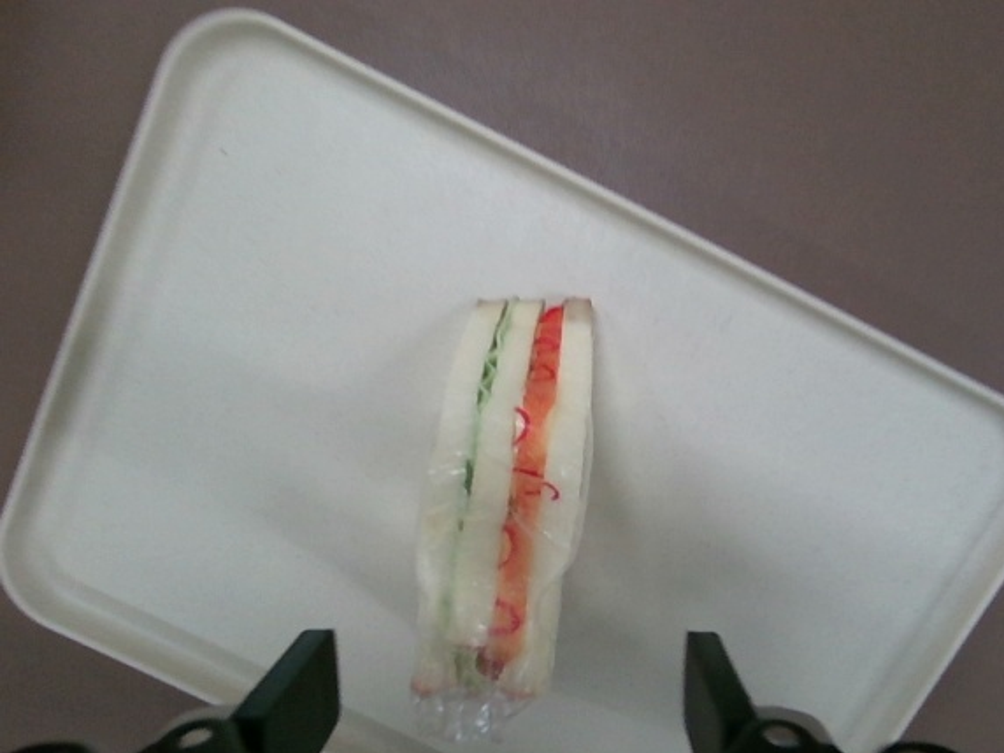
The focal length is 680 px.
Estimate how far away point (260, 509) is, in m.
0.29
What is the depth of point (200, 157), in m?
0.26
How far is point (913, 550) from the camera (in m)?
0.28
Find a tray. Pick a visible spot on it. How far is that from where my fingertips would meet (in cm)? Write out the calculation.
Where the fingertips would meet: pixel (516, 648), depth ≈ 16.3 cm
Tray: pixel (790, 490), depth ≈ 27.8 cm
Ahead = object depth − fingertip depth = 27.8 − 16.3 = 11.5 cm
Right of the fingertips ≈ 10.4 cm
Down from the fingertips ≈ -2.8 cm
Straight-line distance = √(ahead² + right² + down²) = √(11.5² + 10.4² + (-2.8)²) = 15.8 cm
